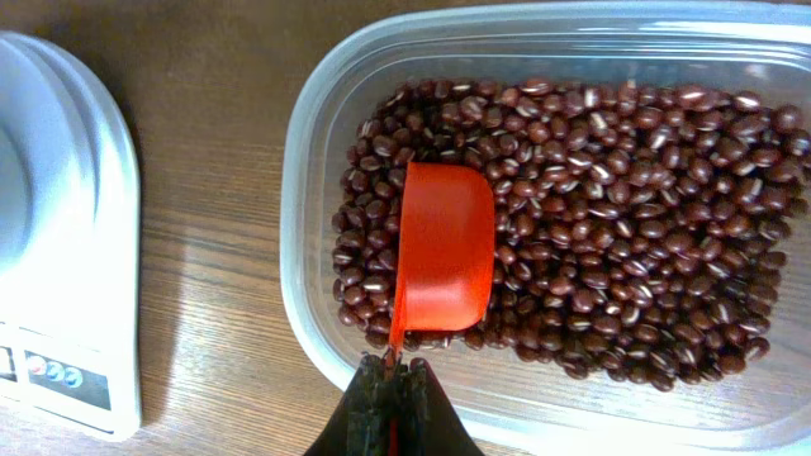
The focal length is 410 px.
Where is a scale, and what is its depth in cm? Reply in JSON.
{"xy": [69, 166], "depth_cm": 19.7}
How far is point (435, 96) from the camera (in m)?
0.14
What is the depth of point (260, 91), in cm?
20.9
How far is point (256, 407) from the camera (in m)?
0.23
